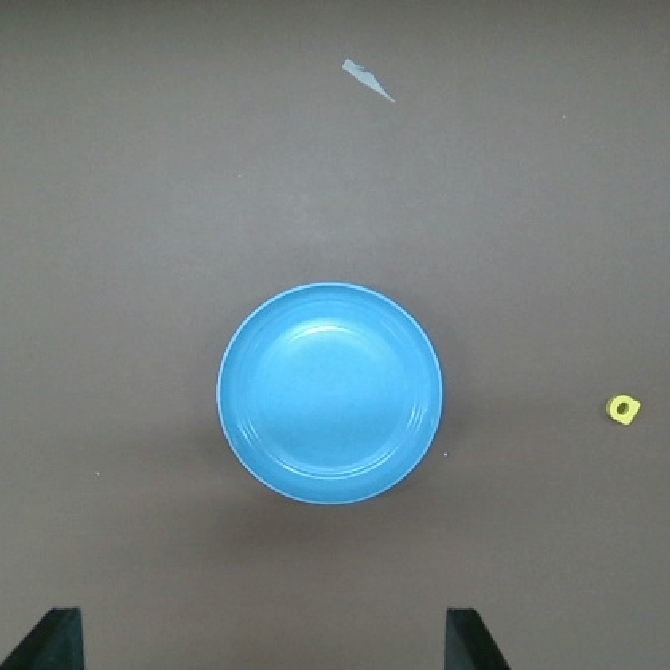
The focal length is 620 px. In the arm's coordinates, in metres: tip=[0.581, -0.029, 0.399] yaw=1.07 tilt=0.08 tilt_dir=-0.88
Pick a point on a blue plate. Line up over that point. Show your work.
Blue plate: at (330, 395)
Where the gripper would land: (306, 384)
Error right in the picture ≈ 0.021 m
Error up in the picture ≈ -0.010 m
Picture right, in the arm's axes = (cos(yaw), sin(yaw)) = (cos(1.07), sin(1.07)) = (0.480, 0.877)
Picture up, in the arm's axes = (-sin(yaw), cos(yaw)) = (-0.877, 0.480)
Move = error right * picture right + error up * picture up = 0.021 * (0.480, 0.877) + (-0.010) * (-0.877, 0.480) = (0.019, 0.014) m
Target = tip + move = (0.581, -0.029) + (0.019, 0.014) = (0.600, -0.015) m
Distance to move = sqrt(0.019^2 + 0.014^2) = 0.024 m
Lined up before the move (within 0.02 m)? 0.024 >= 0.02, so no
